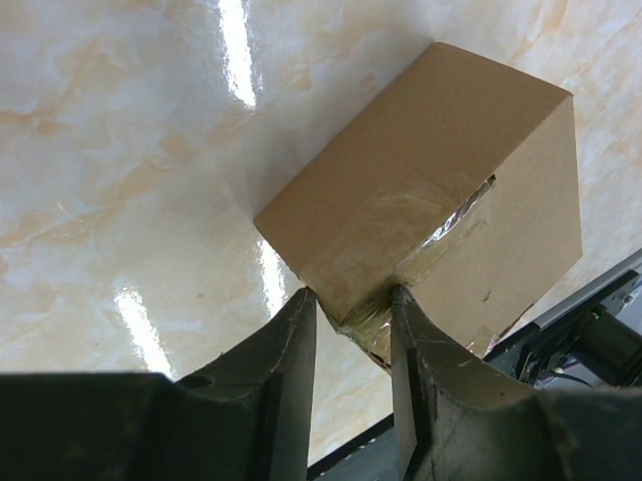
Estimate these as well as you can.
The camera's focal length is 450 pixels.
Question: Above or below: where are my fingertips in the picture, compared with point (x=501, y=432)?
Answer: The fingertips appear above point (x=501, y=432) in the picture.

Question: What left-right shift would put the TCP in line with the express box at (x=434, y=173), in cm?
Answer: About 2.6 cm to the right.

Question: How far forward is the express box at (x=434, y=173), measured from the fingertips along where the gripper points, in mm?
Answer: About 26 mm along the axis.

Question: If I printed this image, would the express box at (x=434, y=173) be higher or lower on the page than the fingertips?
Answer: The express box at (x=434, y=173) is higher in the image.

